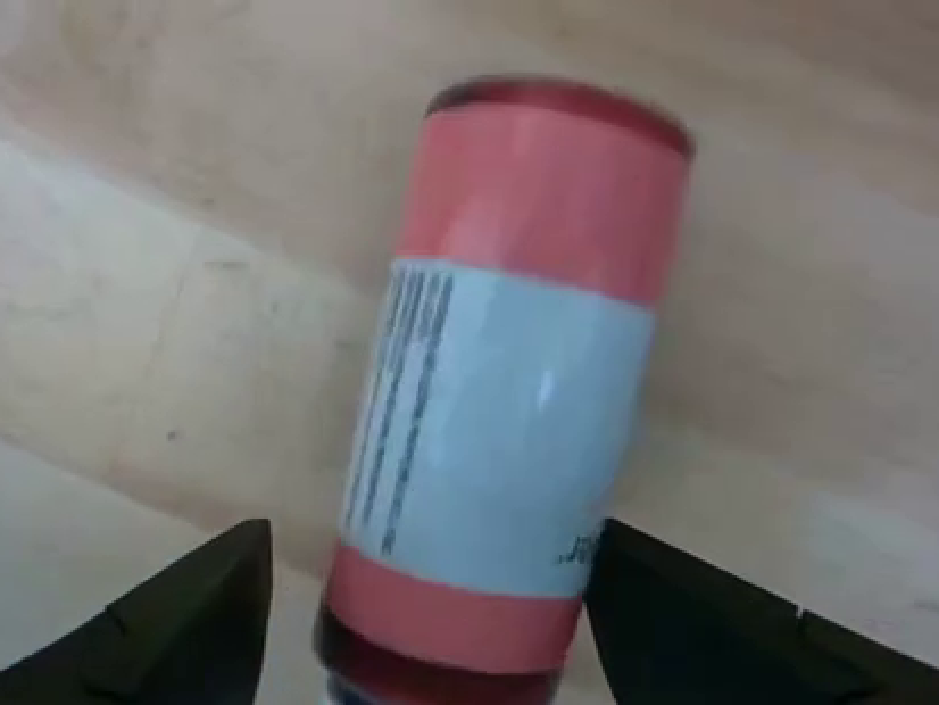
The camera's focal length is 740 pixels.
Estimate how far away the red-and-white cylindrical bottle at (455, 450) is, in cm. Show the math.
True size ≈ 3.2 cm
Edge pixels: (358, 429), (609, 483)
Apparent size = √((609 − 358)² + (483 − 429)²) = 257 px
Distance = focal length × true size / apparent size = 740 × 3.2 / 257 = 9.2 cm
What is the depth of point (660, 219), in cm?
8.5
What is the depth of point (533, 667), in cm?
9.2
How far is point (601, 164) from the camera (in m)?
0.08
